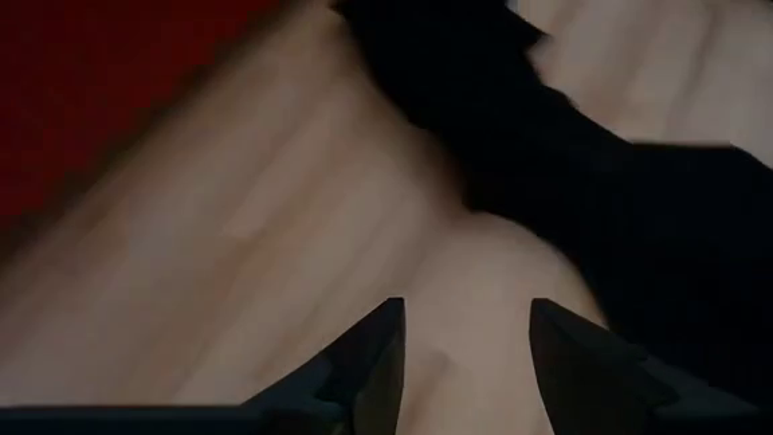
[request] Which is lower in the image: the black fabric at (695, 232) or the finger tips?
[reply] the finger tips
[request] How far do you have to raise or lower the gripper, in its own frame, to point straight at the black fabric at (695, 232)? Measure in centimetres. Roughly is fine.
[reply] down by 6 cm
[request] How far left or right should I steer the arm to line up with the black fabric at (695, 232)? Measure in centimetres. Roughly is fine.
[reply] right by 21 cm
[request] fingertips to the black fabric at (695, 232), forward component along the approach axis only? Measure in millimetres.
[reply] 253 mm
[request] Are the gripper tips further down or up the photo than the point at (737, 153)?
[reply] down
